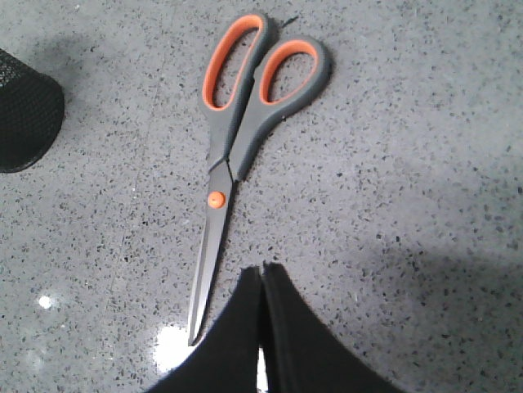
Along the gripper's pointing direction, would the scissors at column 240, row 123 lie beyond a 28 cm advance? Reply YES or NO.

NO

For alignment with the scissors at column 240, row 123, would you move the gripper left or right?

left

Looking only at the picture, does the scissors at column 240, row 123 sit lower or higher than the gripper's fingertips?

higher

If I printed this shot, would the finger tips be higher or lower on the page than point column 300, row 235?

lower

